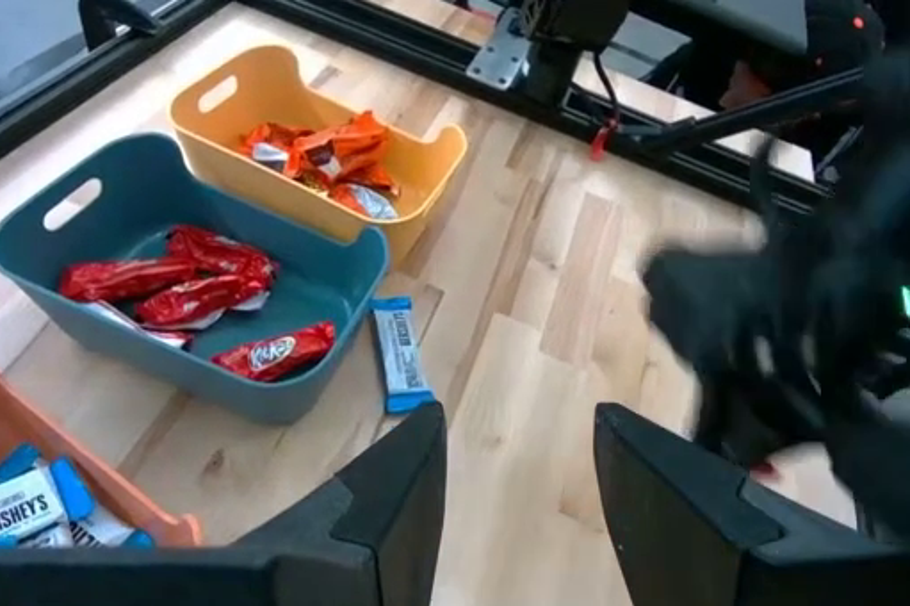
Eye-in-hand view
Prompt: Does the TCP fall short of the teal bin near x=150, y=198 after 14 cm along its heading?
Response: Yes.

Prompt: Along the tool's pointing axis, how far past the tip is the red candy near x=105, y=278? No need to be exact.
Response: 26 cm.

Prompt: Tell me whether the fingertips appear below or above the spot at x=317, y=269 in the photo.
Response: Below.

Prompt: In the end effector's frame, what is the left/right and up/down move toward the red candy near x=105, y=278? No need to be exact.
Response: Left by 25 cm and down by 4 cm.

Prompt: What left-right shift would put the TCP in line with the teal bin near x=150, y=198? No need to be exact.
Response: Left by 24 cm.

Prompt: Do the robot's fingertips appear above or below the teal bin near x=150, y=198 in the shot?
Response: Below.

